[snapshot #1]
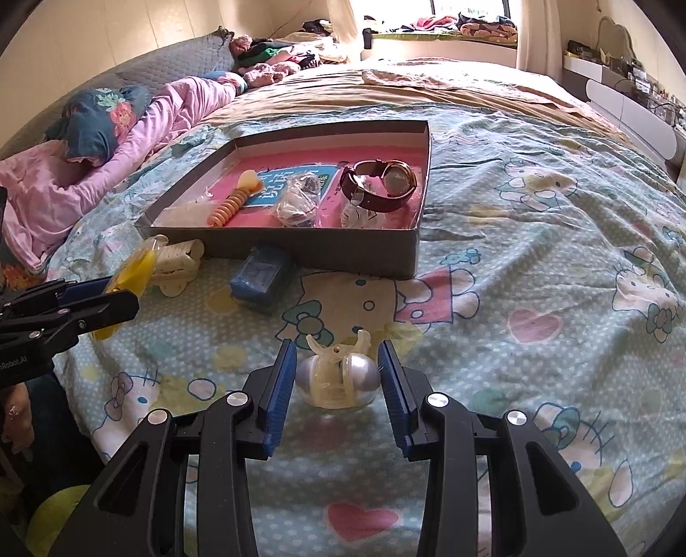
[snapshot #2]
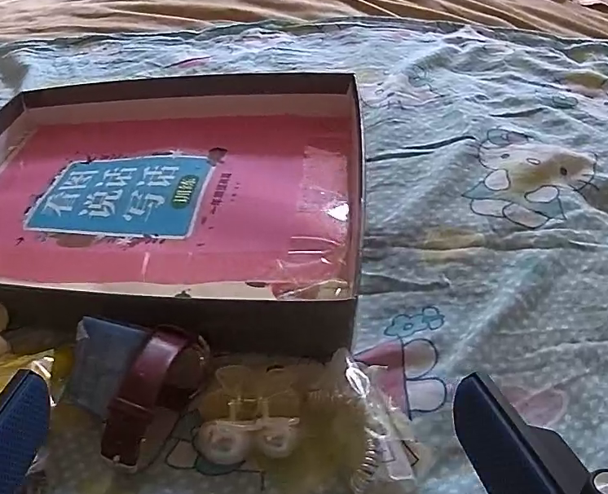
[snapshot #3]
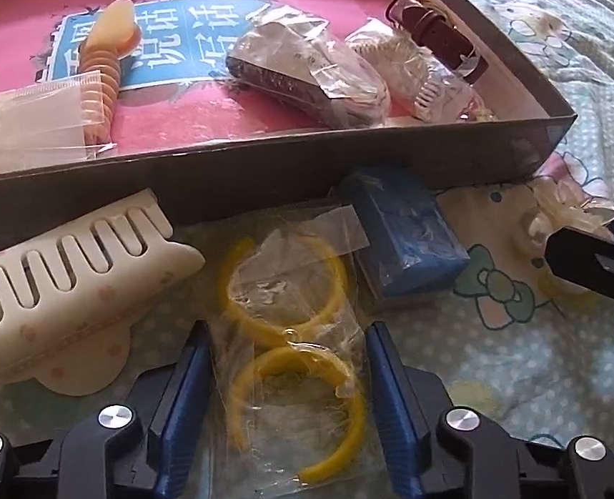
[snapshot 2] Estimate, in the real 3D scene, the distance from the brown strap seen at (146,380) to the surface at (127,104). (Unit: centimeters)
Going straight from the brown strap seen at (146,380) to the surface at (127,104) covers 29.2 centimetres.
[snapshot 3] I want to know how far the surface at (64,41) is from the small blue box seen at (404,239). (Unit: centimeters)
The segment joining the surface at (64,41) and the small blue box seen at (404,239) has a length of 18.9 centimetres.
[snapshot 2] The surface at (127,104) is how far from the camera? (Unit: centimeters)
By my estimate, the surface at (127,104) is 39.6 centimetres from the camera.
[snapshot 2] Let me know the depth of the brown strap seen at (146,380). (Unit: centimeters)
The depth at the brown strap seen at (146,380) is 17.8 centimetres.
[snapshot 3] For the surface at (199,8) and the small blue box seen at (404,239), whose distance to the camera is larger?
As for the surface at (199,8) and the small blue box seen at (404,239), the farther away is the surface at (199,8).
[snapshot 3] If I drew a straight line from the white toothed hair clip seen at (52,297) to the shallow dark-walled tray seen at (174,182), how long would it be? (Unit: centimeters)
Taking depth into account, the white toothed hair clip seen at (52,297) and the shallow dark-walled tray seen at (174,182) are 4.7 centimetres apart.
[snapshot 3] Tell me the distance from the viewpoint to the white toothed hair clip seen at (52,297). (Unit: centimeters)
The picture puts the white toothed hair clip seen at (52,297) at a depth of 8.6 centimetres.
